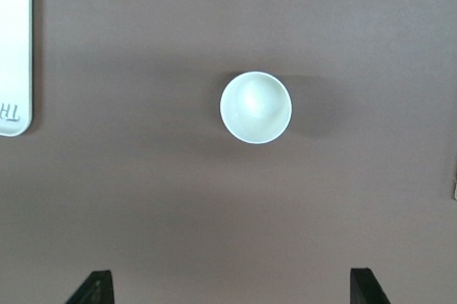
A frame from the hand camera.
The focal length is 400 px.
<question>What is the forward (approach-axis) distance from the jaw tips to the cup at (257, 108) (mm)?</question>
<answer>336 millimetres ahead.</answer>
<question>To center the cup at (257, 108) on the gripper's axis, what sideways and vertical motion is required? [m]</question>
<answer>Shift 0.013 metres to the right and 0.045 metres up.</answer>
